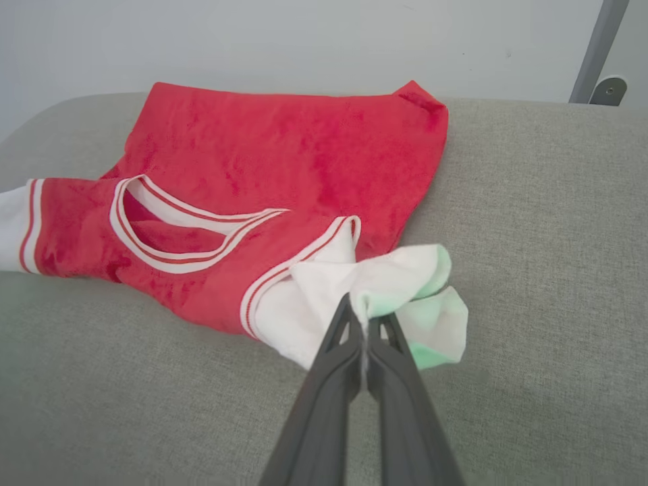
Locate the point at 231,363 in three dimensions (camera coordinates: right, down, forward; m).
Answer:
(-0.063, 0.083, 0.236)

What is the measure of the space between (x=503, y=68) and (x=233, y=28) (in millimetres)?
447

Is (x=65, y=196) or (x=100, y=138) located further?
(x=100, y=138)

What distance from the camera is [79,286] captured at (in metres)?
0.311

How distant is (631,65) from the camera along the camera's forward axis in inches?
16.32

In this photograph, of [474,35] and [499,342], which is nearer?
[499,342]

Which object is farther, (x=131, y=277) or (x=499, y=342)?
(x=131, y=277)

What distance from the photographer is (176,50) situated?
0.657 m

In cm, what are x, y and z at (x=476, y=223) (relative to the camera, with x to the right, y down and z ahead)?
(11.6, -1.5, 24.6)

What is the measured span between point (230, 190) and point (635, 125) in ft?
1.228

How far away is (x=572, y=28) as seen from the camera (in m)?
0.398

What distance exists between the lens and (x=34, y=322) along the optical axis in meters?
0.308

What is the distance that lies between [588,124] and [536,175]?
3.77 inches

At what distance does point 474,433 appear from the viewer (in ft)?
0.585

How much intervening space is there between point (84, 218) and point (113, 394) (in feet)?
0.454

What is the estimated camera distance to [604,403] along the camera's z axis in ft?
0.555

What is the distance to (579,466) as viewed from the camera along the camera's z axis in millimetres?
158

